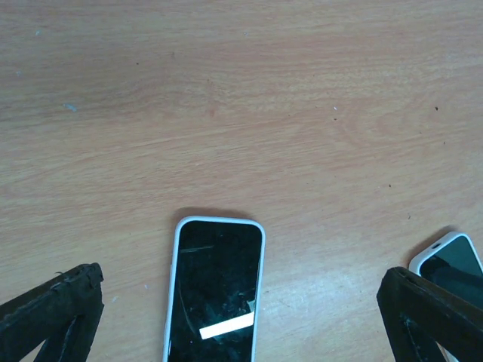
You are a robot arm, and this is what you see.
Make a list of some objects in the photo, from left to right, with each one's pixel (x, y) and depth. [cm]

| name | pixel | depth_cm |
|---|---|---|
| white smartphone | [217, 262] | 24.1 |
| white smartphone | [453, 258] | 29.6 |

